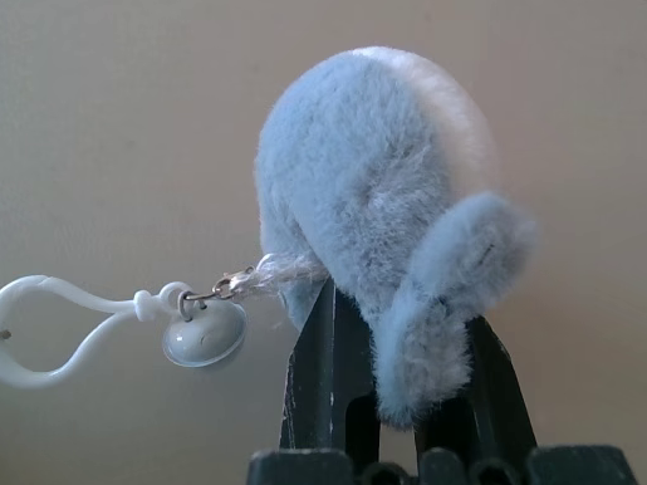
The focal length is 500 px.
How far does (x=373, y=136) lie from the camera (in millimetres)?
92

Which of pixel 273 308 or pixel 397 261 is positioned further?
pixel 273 308

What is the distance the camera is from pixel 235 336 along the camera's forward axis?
141 mm

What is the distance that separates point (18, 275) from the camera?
146 mm

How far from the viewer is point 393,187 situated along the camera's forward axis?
0.292 ft

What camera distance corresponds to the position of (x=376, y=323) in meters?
0.086

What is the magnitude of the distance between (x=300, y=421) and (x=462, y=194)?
0.155ft

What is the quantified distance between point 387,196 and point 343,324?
0.024 meters

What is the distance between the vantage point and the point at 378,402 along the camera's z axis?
80 millimetres

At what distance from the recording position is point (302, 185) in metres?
0.100

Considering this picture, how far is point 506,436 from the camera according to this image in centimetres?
7.3

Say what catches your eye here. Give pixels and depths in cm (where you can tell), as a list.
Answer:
- grey-blue plush charm [378,179]: 9.0 cm
- small bell [204,334]: 13.7 cm
- white plastic clip [39,329]

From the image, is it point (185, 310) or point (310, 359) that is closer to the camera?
point (310, 359)

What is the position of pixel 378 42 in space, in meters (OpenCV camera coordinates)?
(0.026, -0.093, 0.228)

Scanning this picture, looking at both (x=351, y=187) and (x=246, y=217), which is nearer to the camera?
(x=351, y=187)

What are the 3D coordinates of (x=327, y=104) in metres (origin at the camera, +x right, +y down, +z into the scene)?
(0.001, -0.027, 0.099)
